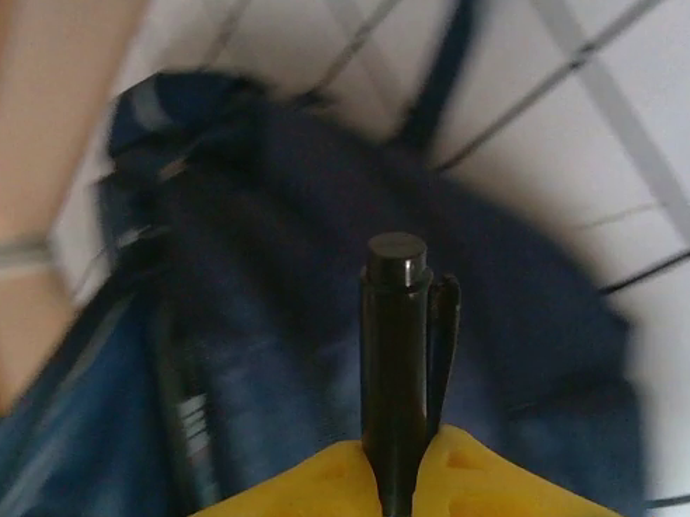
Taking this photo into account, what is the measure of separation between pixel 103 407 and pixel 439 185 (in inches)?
7.11

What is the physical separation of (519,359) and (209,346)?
0.121 m

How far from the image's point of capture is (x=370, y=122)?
13.43 inches

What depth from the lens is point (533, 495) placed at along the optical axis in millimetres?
68

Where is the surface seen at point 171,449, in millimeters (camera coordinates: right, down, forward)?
(-89, 98, 289)

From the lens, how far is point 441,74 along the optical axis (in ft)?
0.980

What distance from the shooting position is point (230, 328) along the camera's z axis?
21.1 cm

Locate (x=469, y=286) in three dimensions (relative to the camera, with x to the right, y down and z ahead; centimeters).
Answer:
(5.1, 1.1, 22.3)

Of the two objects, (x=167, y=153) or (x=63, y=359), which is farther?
(x=167, y=153)

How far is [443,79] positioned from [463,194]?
3.35 inches

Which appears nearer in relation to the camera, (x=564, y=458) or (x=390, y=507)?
(x=390, y=507)

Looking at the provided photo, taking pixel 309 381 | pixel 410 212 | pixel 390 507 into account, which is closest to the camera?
pixel 390 507

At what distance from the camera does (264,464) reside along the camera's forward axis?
8.19 inches

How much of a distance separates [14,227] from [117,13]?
0.388 meters

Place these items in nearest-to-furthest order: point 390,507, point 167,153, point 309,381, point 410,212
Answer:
point 390,507, point 309,381, point 410,212, point 167,153

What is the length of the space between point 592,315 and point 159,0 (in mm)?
444

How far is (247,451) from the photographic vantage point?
0.688ft

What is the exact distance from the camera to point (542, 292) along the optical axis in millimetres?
231

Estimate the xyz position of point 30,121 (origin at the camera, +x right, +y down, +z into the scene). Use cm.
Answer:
(-32.6, -14.2, 59.5)

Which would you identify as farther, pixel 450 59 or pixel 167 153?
pixel 167 153

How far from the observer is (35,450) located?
0.223m

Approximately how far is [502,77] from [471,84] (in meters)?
0.018

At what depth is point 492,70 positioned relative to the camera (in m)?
0.277
